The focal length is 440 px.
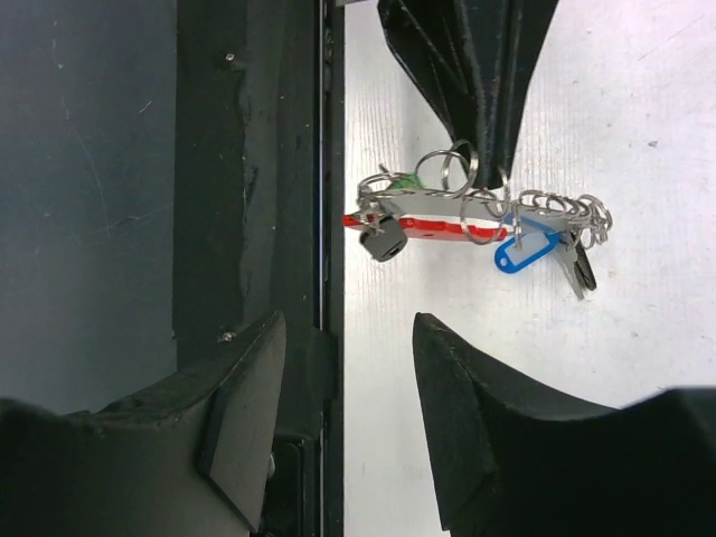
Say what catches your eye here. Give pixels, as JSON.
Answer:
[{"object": "keys", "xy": [448, 224]}]

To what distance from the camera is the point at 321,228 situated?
36.0 cm

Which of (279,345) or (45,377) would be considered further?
(45,377)

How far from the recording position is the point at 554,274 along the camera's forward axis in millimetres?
313

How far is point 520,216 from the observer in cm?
20.3

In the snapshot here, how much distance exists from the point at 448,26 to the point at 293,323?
0.256m

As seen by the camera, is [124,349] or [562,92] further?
[124,349]

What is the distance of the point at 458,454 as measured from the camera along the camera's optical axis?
88mm

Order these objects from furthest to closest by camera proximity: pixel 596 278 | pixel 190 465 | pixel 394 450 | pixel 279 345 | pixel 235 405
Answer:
1. pixel 394 450
2. pixel 596 278
3. pixel 279 345
4. pixel 235 405
5. pixel 190 465

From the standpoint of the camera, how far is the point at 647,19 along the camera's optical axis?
30.5 centimetres

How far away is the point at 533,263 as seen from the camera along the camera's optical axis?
1.040ft

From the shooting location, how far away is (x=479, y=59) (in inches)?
5.68

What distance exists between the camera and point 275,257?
14.46 inches

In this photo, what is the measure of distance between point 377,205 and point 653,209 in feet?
0.746

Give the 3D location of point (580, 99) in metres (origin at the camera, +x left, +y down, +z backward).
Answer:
(-0.161, -0.121, -0.314)

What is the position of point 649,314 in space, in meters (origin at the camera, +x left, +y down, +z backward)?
(-0.200, 0.033, -0.297)

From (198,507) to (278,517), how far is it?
0.316 metres

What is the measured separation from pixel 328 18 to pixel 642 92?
0.817 ft
